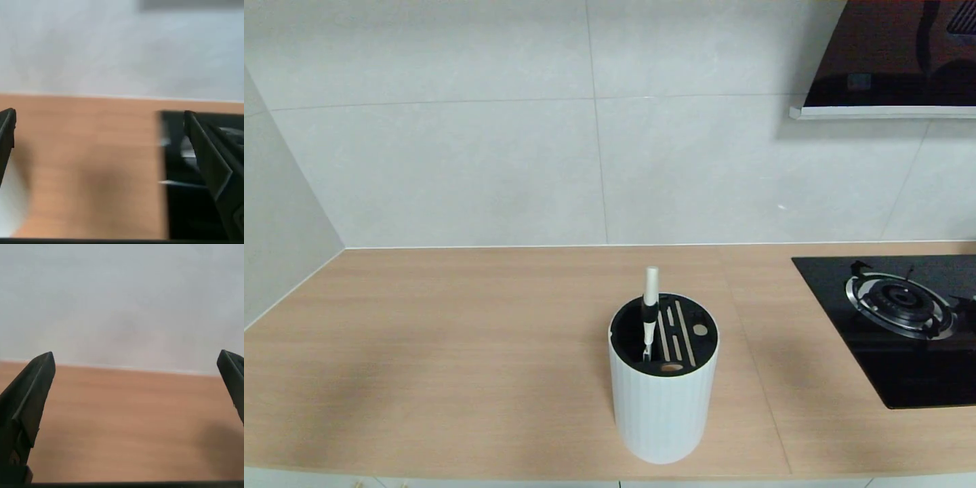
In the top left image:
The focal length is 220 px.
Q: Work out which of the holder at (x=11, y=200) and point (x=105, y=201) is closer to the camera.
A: Going with the holder at (x=11, y=200).
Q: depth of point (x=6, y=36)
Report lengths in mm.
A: 718 mm or so.
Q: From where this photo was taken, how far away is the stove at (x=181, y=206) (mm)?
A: It's 528 mm away.
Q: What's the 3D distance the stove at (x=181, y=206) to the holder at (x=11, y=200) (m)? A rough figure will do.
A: approx 0.37 m
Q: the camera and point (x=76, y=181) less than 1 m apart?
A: yes
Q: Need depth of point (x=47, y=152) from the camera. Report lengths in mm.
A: Maybe 629 mm.
